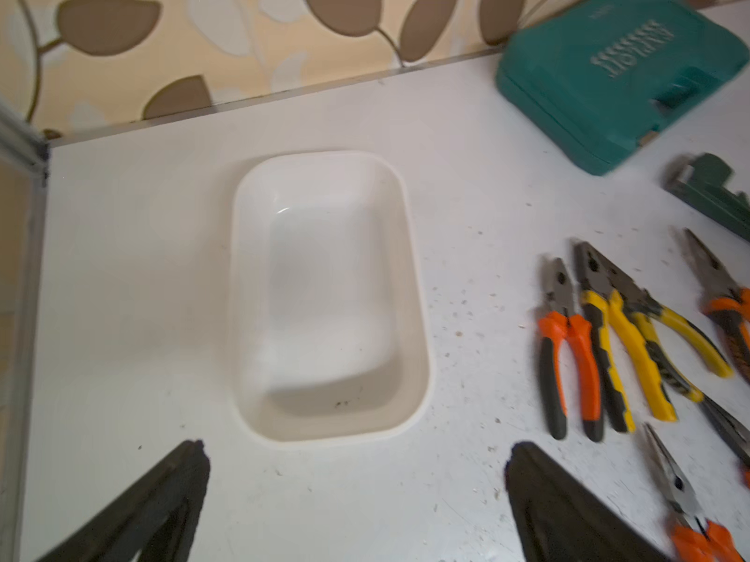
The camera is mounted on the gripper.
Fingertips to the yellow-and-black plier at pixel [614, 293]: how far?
roughly 34.0 centimeters
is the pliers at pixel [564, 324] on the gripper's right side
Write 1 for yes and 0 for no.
1
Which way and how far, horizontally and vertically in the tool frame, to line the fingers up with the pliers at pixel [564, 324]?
19.9 centimeters right, 8.5 centimeters down
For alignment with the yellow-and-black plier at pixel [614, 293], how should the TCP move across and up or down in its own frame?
25.8 centimeters right, 6.6 centimeters down
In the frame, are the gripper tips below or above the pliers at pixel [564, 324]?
below
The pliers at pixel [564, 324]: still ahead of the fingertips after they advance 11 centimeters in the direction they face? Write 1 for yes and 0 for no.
1
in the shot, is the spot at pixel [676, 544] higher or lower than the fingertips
lower
